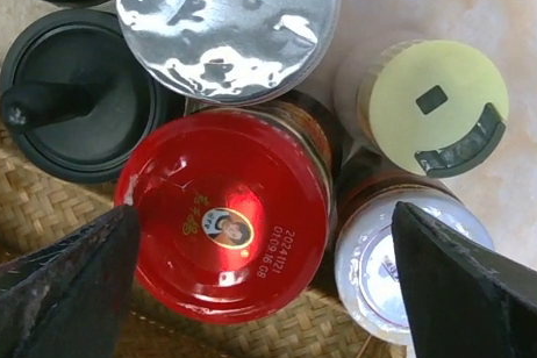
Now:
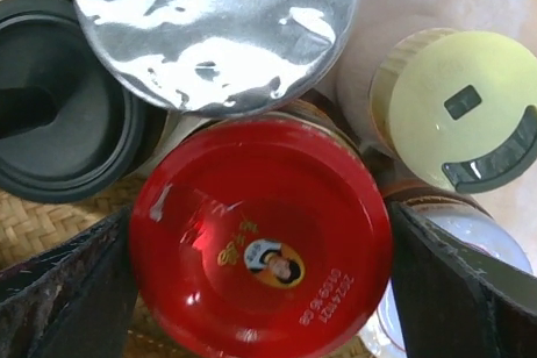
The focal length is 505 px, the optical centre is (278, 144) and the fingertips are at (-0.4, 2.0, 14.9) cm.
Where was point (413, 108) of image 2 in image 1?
[389, 105]
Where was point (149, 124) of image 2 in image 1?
[169, 116]
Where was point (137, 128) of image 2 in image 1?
[160, 119]
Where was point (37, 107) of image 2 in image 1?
[78, 100]
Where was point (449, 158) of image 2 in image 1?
[420, 147]
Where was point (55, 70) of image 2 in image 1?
[93, 70]
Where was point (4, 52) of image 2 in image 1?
[51, 55]
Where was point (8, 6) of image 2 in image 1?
[55, 18]
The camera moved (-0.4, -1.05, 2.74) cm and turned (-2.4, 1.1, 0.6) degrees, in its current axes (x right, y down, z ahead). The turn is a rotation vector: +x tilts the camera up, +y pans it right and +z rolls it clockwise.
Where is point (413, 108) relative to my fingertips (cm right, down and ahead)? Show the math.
In image 1: (389, 105)
Lens distortion: small
With the camera's turn undone = (389, 105) rotated by (2.4, -1.1, -0.6) degrees = (379, 83)
Disparity in x = 379 - 413 = -34 px
Pixels from centre = 379 - 278 = 101 px
Depth = (focal length × move right - pixels from centre × move ahead) / disparity = (505 × (-0.4) - 101 × 2.74) / (-34) = (-202 - 276.74) / (-34) = -478.74 / (-34) = 14.1 cm
Right of the camera = (x - centre x) × depth / focal length = (413 - 278) × 14.1 / 505 = 3.8 cm
Down from the camera = (y - centre y) × depth / focal length = (108 - 144) × 14.1 / 505 = -1.0 cm
Offset = (right, down, depth) - fingertips = (3.8, -1.0, 14.1) - (-0.4, 2.0, 14.9) = (4.2, -3.0, -0.8) cm
Between the fingers? no
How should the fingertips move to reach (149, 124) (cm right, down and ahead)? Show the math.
In image 1: (169, 116)
Lens distortion: small
With the camera's turn undone = (169, 116) rotated by (2.4, -1.1, -0.6) degrees = (158, 96)
Disparity in y = 96 - 124 = -28 px
Pixels from centre = 96 - 144 = -48 px
Depth = (focal length × move down - pixels from centre × move ahead) / disparity = (505 × (-1.05) - (-48) × 2.74) / (-28) = (-530.25 - (-131.52)) / (-28) = -398.73 / (-28) = 14.2 cm
Right of the camera = (x - centre x) × depth / focal length = (149 - 278) × 14.2 / 505 = -3.6 cm
Down from the camera = (y - centre y) × depth / focal length = (124 - 144) × 14.2 / 505 = -0.6 cm
Offset = (right, down, depth) - fingertips = (-3.6, -0.6, 14.2) - (-0.4, 2.0, 14.9) = (-3.2, -2.6, -0.7) cm
Between the fingers? no
